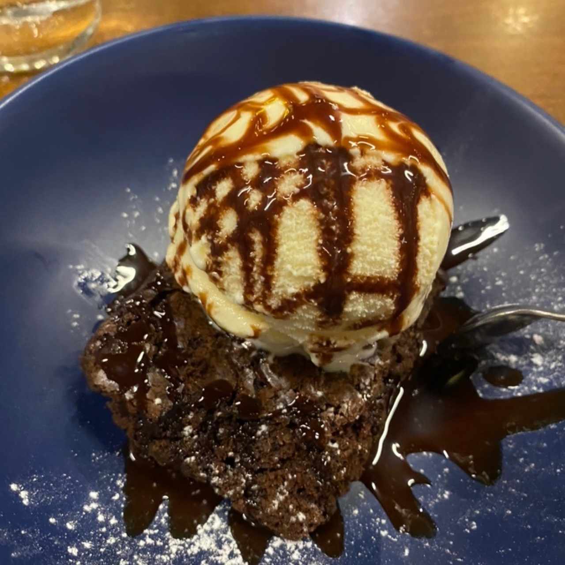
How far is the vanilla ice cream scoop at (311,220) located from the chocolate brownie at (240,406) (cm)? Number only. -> 5.4
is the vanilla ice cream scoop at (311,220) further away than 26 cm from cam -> no
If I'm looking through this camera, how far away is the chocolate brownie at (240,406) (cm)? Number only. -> 21.1
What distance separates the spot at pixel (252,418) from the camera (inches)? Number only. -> 8.3
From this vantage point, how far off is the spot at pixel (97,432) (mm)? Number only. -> 221
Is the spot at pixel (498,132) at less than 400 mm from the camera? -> yes
